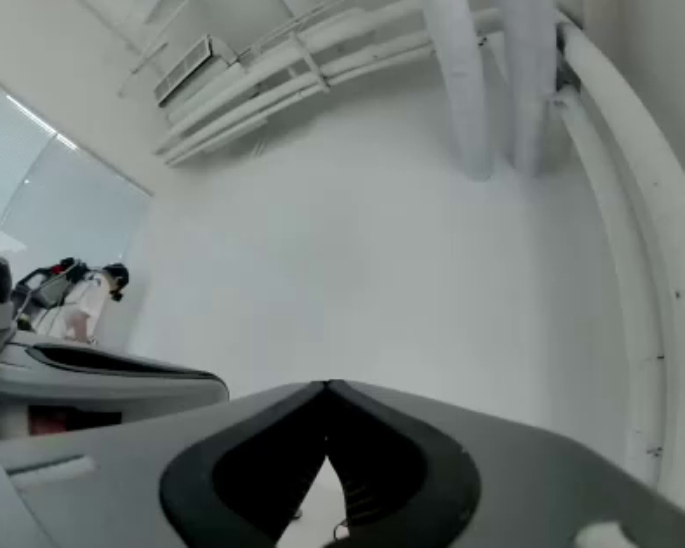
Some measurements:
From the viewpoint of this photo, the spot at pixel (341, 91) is 1833 millimetres away.
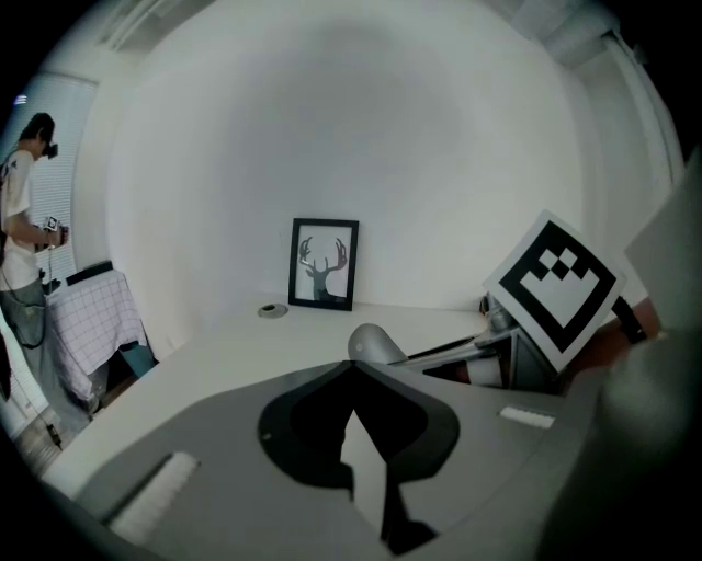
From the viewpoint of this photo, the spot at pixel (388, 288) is 399 millimetres away.
